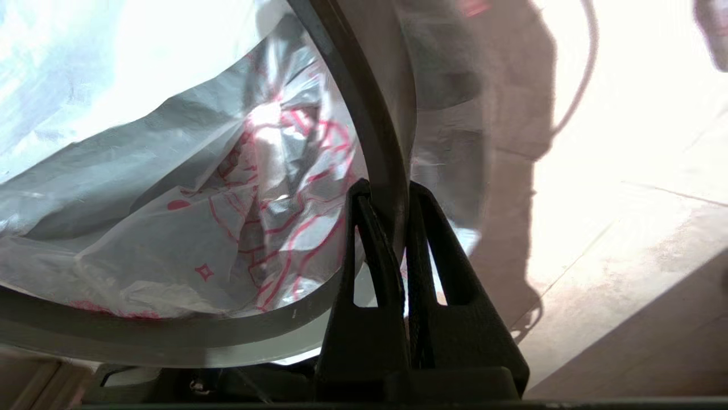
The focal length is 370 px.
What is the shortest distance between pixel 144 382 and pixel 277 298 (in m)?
0.340

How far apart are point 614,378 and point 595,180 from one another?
0.592 m

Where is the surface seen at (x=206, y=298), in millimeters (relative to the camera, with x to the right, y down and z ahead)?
(-88, 49, 199)

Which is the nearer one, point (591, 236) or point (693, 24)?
point (693, 24)

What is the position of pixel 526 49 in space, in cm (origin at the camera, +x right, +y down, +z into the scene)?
(15.2, -15.1, 34.8)

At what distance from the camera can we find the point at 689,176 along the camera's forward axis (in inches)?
17.02

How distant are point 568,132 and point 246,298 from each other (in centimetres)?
37.8

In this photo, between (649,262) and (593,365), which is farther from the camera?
(593,365)

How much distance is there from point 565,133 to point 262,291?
0.368 metres

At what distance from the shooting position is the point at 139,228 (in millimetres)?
197

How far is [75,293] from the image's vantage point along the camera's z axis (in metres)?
0.190

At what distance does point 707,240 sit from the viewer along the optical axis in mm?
498

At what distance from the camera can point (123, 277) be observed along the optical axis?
0.191 meters

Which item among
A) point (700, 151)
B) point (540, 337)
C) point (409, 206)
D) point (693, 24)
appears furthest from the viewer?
point (540, 337)

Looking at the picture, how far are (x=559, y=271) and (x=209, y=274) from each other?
53.5 centimetres

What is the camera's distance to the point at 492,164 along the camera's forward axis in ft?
1.450

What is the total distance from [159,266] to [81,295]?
41 mm

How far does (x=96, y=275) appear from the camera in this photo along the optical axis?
0.187 meters

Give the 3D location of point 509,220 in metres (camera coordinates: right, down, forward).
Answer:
(0.195, 0.018, 0.502)

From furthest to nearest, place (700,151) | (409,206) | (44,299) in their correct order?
(700,151), (44,299), (409,206)

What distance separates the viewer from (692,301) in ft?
1.944

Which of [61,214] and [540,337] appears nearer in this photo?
[61,214]

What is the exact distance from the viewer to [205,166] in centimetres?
22.9
